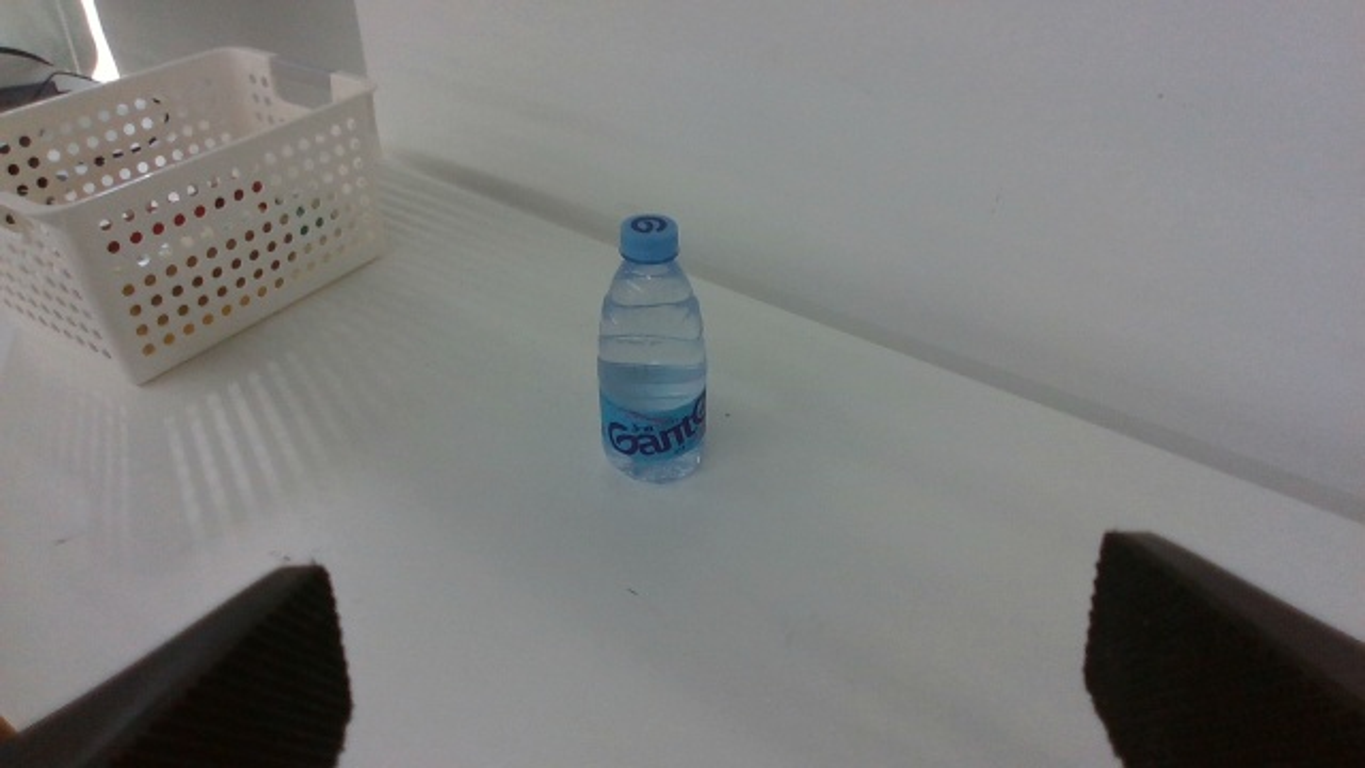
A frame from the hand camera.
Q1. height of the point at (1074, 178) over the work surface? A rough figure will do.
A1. Its height is 15 centimetres.

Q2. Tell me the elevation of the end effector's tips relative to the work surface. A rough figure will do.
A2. I'd estimate 31 centimetres.

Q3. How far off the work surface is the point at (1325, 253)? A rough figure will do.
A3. Its height is 15 centimetres.

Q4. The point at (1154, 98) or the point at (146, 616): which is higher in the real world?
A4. The point at (1154, 98) is higher.

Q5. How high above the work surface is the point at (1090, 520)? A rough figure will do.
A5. Its height is 0 centimetres.

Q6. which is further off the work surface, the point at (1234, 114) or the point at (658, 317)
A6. The point at (1234, 114) is higher.

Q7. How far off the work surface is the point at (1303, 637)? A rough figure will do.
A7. It's 34 centimetres up.

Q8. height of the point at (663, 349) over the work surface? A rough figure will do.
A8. It's 10 centimetres up.

